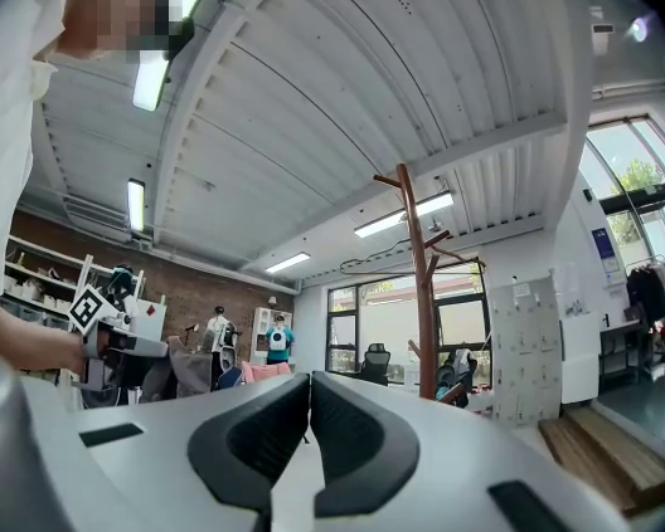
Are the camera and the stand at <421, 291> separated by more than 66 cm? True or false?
false
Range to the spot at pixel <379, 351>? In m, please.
3.423 m
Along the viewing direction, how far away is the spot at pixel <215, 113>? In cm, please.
128.7 cm
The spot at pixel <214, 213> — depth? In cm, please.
264.7 cm
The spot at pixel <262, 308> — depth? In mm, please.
4536 mm
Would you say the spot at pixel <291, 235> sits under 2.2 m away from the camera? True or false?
false
